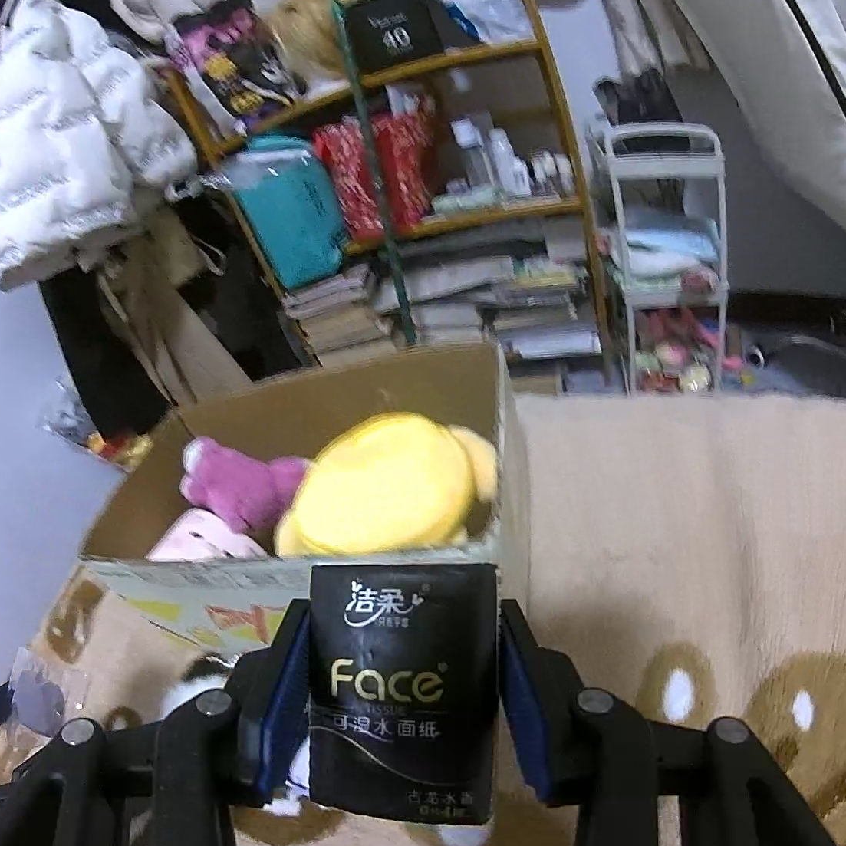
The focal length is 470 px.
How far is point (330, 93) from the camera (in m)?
0.636
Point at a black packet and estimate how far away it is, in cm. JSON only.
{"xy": [403, 676], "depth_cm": 9.5}
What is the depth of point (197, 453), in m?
0.269
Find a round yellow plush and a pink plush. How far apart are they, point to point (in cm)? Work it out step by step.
Round yellow plush: at (395, 482), depth ≈ 20.5 cm
Pink plush: at (250, 492), depth ≈ 28.3 cm
Difference across the image ≈ 9.2 cm
Depth difference = 28.3 − 20.5 = 7.8 cm
Straight-line distance = √(difference across the image² + depth difference²) = √(9.2² + 7.8²) = 12.1 cm
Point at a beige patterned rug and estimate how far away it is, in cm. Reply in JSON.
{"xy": [799, 568], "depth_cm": 20.3}
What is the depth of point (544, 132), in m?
0.782
